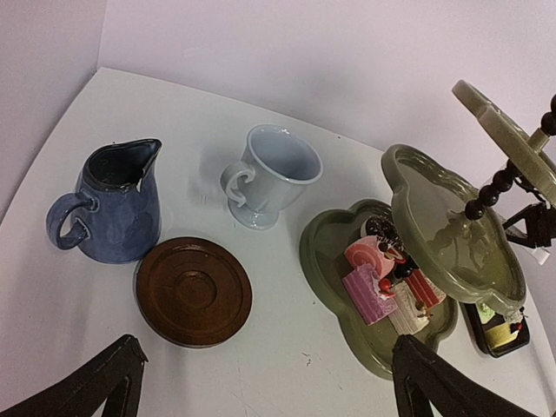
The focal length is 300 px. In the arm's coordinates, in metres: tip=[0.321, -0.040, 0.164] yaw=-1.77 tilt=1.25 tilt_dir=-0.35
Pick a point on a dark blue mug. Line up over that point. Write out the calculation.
Dark blue mug: at (112, 203)
Spot straight below the gripper: (187, 395)
Error right in the picture ~ -0.093 m
Error up in the picture ~ 0.117 m
Picture right, in the arm's axes = (cos(yaw), sin(yaw)) = (cos(-1.77), sin(-1.77)) = (-0.198, -0.980)
Picture up, in the arm's axes = (-sin(yaw), cos(yaw)) = (0.980, -0.198)
Move = error right * picture right + error up * picture up = -0.093 * (-0.198, -0.980) + 0.117 * (0.980, -0.198) = (0.133, 0.068) m
New position = tip + move = (0.321, -0.040) + (0.133, 0.068) = (0.454, 0.028) m
Distance to move = sqrt(0.133**2 + 0.068**2) = 0.149 m
Lined up before the move (within 0.02 m)? 0.149 >= 0.02, so no
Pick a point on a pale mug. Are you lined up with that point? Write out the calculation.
Pale mug: at (273, 179)
Spot straight below the gripper: (187, 395)
Error right in the picture ~ 0.036 m
Error up in the picture ~ 0.183 m
Picture right, in the arm's axes = (cos(yaw), sin(yaw)) = (cos(-1.77), sin(-1.77)) = (-0.198, -0.980)
Picture up, in the arm's axes = (-sin(yaw), cos(yaw)) = (0.980, -0.198)
Move = error right * picture right + error up * picture up = 0.036 * (-0.198, -0.980) + 0.183 * (0.980, -0.198) = (0.172, -0.072) m
New position = tip + move = (0.321, -0.040) + (0.172, -0.072) = (0.493, -0.112) m
Distance to move = sqrt(0.172**2 + (-0.072)**2) = 0.186 m
Lined up (within 0.02 m)? 0.186 >= 0.02, so no
